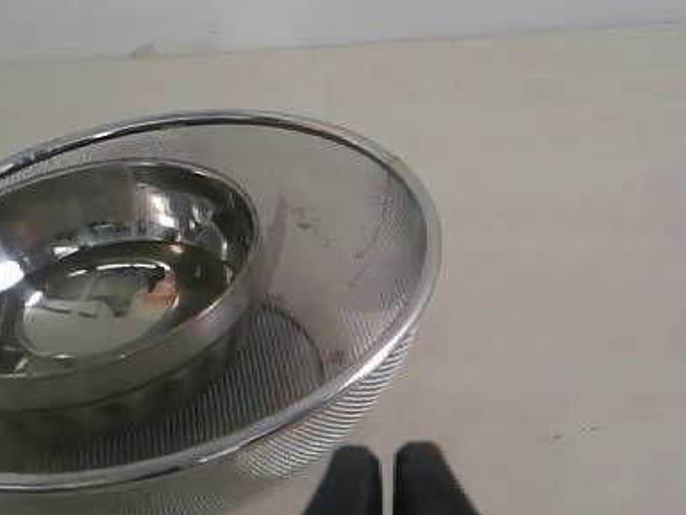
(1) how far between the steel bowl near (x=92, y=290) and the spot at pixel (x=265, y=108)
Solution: 25.5 centimeters
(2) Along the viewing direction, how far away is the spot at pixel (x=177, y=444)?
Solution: 32.9 centimeters
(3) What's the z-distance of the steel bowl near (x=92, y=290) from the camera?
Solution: 37.9 centimeters
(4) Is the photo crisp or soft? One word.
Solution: soft
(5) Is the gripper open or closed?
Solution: nearly closed
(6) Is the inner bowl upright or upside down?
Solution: upright
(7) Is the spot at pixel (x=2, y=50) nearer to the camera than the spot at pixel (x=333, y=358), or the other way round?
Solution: The spot at pixel (x=333, y=358)
